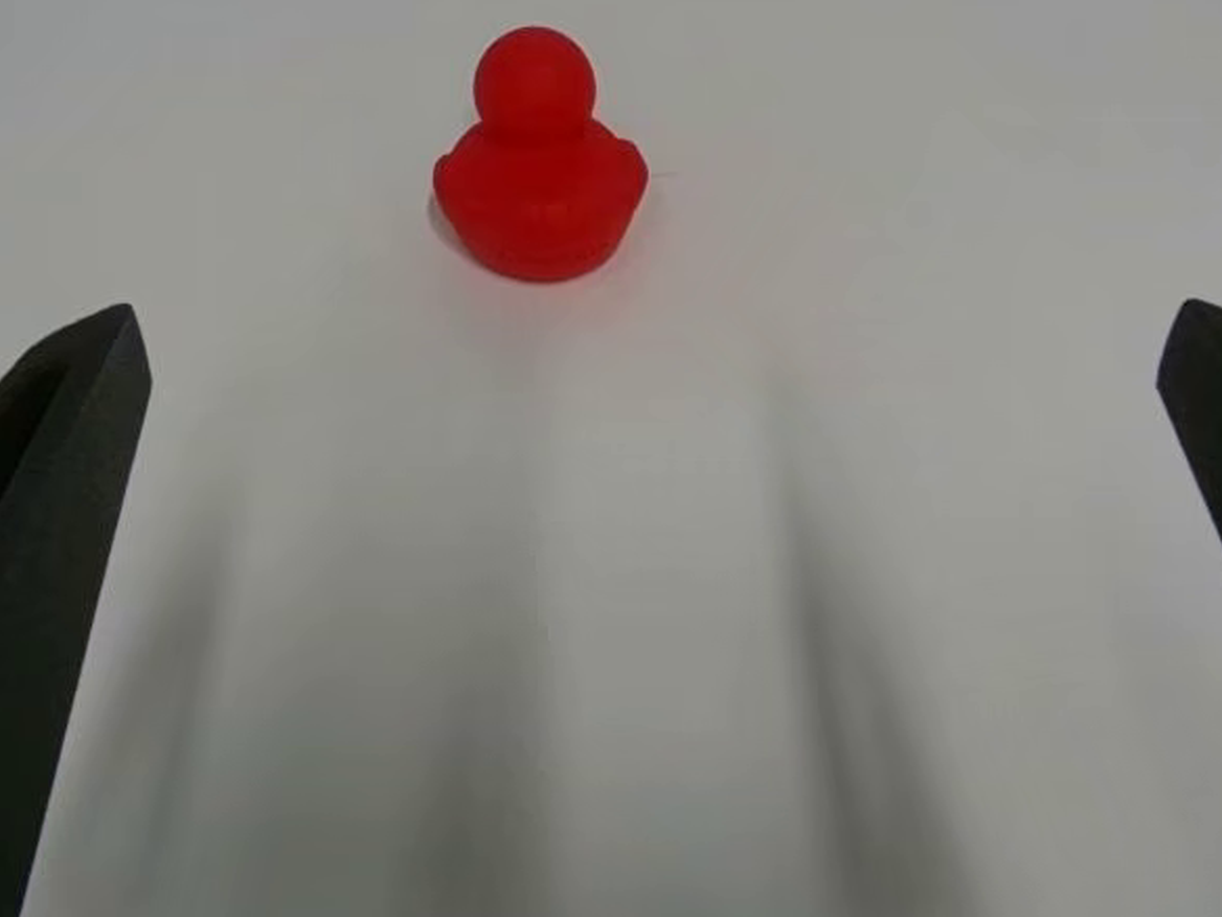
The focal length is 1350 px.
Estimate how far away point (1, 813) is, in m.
0.085
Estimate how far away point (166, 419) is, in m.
0.259
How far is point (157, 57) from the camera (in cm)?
36.4
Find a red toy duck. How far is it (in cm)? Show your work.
Pixel: (536, 176)
Endpoints: (501, 273), (588, 62)
Apparent span = √((588 − 501)² + (273 − 62)²) = 228 px
Real span ≈ 4.8 cm
Distance = focal length × real span ÷ apparent span = 1350 × 4.8 ÷ 228 = 28.4 cm
